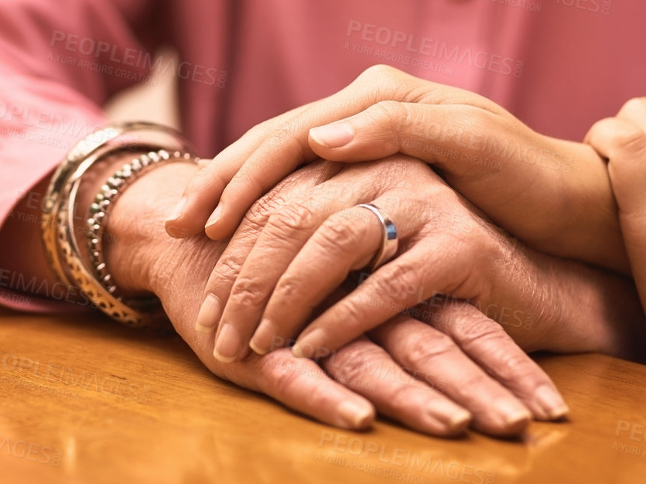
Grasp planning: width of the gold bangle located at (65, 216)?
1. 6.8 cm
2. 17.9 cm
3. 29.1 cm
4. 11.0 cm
1.
